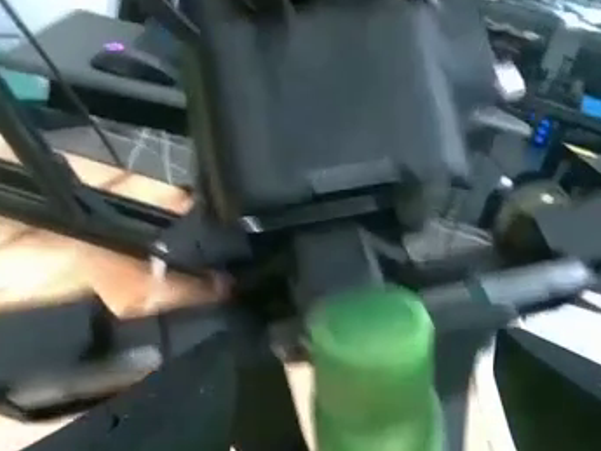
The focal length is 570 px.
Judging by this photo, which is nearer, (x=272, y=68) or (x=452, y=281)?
(x=272, y=68)

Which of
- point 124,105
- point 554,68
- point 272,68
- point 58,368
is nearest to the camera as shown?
point 272,68

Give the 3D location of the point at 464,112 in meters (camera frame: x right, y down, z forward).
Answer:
(0.033, -0.023, 0.113)

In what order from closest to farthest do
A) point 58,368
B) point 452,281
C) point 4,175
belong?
1. point 58,368
2. point 452,281
3. point 4,175

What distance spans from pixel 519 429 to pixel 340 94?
0.068m

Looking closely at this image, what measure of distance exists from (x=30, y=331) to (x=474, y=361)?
10.8cm

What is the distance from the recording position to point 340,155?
10.8 centimetres

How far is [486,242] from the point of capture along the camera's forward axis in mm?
169

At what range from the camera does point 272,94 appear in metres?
0.108

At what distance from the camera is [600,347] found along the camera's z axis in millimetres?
462

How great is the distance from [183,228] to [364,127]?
0.427 metres

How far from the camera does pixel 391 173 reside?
109 millimetres

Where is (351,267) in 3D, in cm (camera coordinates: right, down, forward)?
(1.3, 1.0, 14.1)

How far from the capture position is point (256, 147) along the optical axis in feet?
0.349

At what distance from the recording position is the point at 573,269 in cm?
14.9

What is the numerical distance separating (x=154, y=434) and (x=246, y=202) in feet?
0.175

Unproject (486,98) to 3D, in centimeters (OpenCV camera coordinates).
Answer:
(3.9, -2.6, 11.6)

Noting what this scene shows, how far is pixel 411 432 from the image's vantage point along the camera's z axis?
0.097 metres

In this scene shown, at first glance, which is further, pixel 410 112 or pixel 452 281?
pixel 452 281

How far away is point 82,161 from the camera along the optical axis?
0.664 m

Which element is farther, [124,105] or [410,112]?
[124,105]

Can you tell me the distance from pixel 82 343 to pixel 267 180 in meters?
0.064
